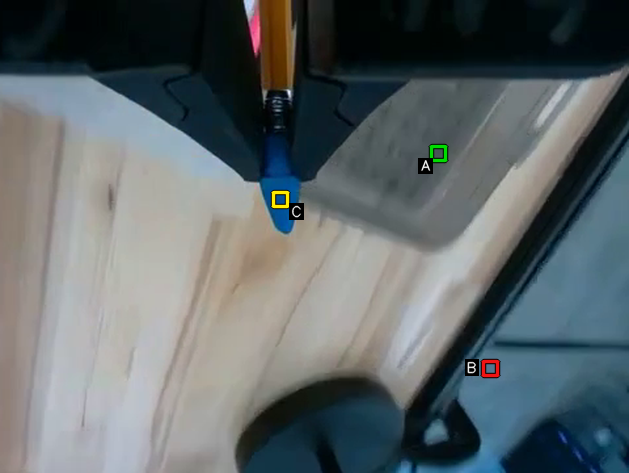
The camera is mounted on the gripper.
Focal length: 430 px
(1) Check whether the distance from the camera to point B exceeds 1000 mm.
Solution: Yep
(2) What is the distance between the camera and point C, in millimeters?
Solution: 104 mm
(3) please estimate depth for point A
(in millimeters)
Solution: 258 mm
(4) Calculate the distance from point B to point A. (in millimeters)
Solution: 2329 mm
